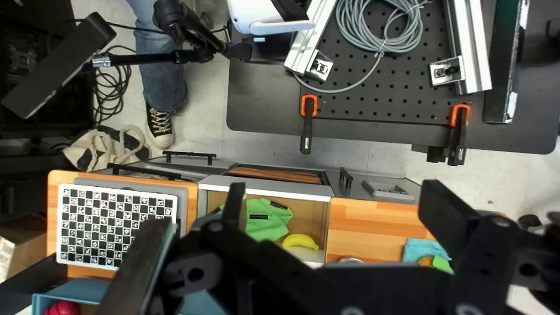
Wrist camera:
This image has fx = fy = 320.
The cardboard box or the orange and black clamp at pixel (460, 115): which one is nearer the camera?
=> The nearer one is the orange and black clamp.
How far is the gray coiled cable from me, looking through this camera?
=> Roughly 22.0 inches from the viewpoint.
